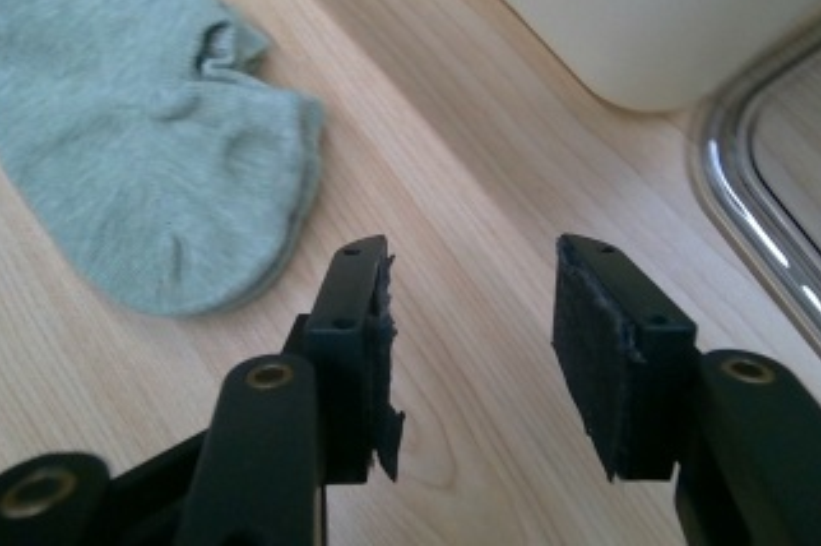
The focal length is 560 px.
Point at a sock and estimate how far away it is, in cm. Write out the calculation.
Location: (126, 151)
Endpoints: (14, 182), (231, 11)
Size in the image = sqrt((231 - 14)^2 + (182 - 11)^2) = 276 px
Physical size: about 8.6 cm
Distance from the camera = focal length * physical size / size in the image = 560 * 8.6 / 276 = 17.4 cm
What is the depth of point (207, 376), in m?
0.157
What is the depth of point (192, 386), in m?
0.157
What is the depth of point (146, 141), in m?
0.171
